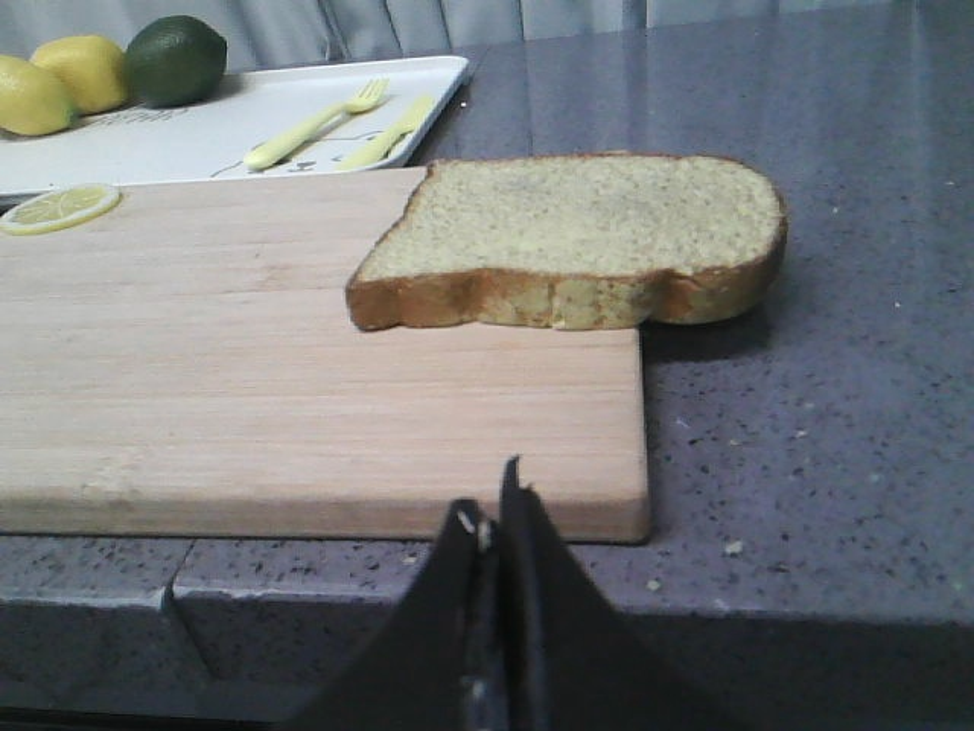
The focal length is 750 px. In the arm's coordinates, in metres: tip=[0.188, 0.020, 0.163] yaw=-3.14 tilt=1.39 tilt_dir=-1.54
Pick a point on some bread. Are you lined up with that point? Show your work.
Bread: pixel (585, 235)
Going straight down, the gripper lands: below the picture
Gap right in the picture: about 0.029 m
Gap up in the picture: about 0.159 m
Picture right, in the arm's axes = (cos(yaw), sin(yaw)) = (cos(-3.14), sin(-3.14)) = (-1.000, -0.002)
Picture up, in the arm's axes = (-sin(yaw), cos(yaw)) = (0.002, -1.000)
Move = gap right * picture right + gap up * picture up = 0.029 * (-1.000, -0.002) + 0.159 * (0.002, -1.000) = (-0.029, -0.159) m
Target = tip + move = (0.188, 0.020) + (-0.029, -0.159) = (0.159, -0.139) m
Distance to move = sqrt((-0.029)^2 + (-0.159)^2) = 0.162 m
Lined up (within 0.02 m)? 0.162 >= 0.02, so no
